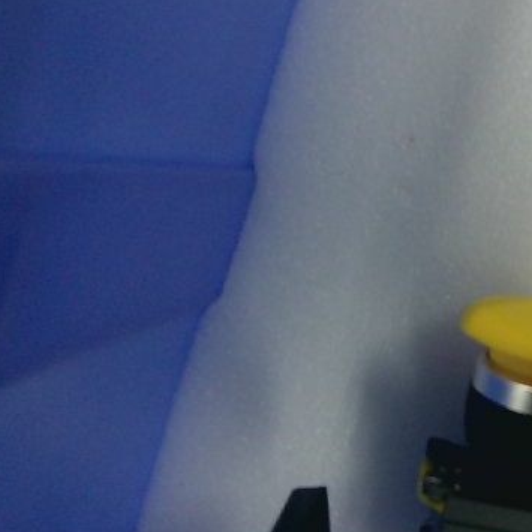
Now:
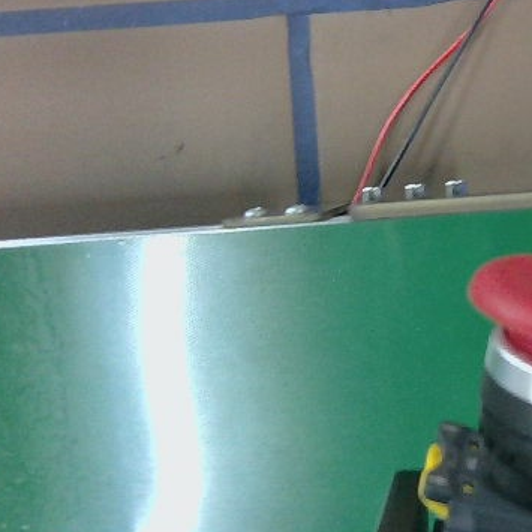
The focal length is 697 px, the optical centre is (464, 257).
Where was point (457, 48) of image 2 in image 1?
out of view
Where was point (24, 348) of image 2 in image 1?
out of view
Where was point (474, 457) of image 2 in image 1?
moved
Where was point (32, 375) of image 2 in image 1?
out of view
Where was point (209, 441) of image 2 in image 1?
out of view
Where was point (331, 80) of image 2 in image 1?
out of view
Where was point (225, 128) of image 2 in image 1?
out of view
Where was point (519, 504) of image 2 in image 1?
moved
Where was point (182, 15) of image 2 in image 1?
out of view
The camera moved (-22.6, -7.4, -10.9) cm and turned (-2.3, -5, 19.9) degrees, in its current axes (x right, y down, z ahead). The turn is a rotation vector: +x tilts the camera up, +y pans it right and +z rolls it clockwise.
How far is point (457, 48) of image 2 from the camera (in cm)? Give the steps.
In image 1: out of view, so can't triangulate
Depth: about 29.5 cm
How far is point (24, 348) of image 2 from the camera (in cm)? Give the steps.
In image 1: out of view, so can't triangulate
Depth: about 24.9 cm
